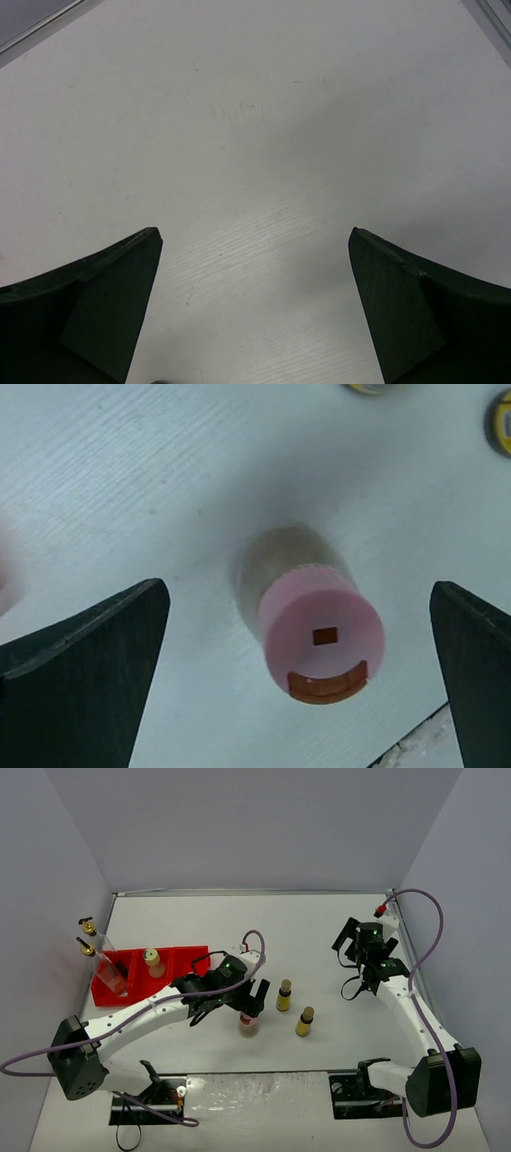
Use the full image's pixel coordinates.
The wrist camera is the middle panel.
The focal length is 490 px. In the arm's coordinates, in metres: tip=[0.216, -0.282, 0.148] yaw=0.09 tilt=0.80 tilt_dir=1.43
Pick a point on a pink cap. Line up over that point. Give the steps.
Pink cap: at (319, 645)
Going straight down, the gripper lands at: (256, 541)
Gap right in the picture ~ 0.012 m
Gap up in the picture ~ -0.025 m
Picture right, in the arm's axes = (cos(yaw), sin(yaw)) = (cos(0.09), sin(0.09)) = (0.996, 0.090)
Picture up, in the arm's axes = (-sin(yaw), cos(yaw)) = (-0.090, 0.996)
Move = gap right * picture right + gap up * picture up = 0.012 * (0.996, 0.090) + (-0.025) * (-0.090, 0.996) = (0.014, -0.024) m
New position = tip + move = (0.216, -0.282) + (0.014, -0.024) = (0.230, -0.306) m
Length of the move = sqrt(0.014**2 + (-0.024)**2) = 0.028 m
Lined up to begin with (within 0.02 m)? 0.028 >= 0.02, so no
